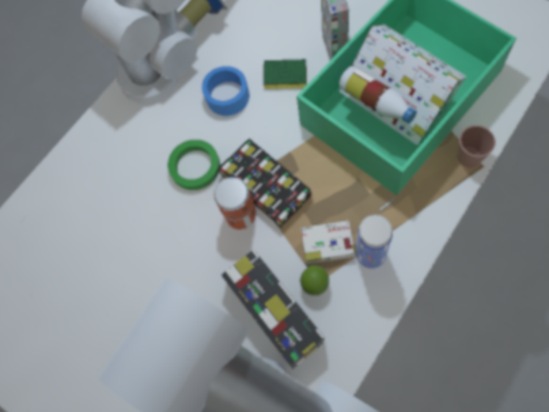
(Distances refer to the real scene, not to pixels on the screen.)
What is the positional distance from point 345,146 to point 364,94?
110 millimetres

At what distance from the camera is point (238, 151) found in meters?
1.223

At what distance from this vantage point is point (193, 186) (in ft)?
4.025

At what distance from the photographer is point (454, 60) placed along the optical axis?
1.291 metres

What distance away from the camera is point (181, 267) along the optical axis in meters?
1.190

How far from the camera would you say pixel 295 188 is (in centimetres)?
118.3

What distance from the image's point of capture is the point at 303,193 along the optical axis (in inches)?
46.34

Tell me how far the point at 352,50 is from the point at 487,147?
1.115ft

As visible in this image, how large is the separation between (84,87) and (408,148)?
135.5 cm

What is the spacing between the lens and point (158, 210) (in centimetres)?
123.8

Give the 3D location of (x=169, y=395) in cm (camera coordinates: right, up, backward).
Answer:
(-8.6, -15.4, -49.6)

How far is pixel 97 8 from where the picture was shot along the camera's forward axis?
44.37 inches

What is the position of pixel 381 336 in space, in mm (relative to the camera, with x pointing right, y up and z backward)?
(198, -242, -1106)

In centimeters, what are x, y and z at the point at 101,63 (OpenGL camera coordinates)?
(-63.3, 52.2, -216.5)

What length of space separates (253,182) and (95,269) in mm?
360

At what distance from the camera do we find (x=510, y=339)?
5.560 feet
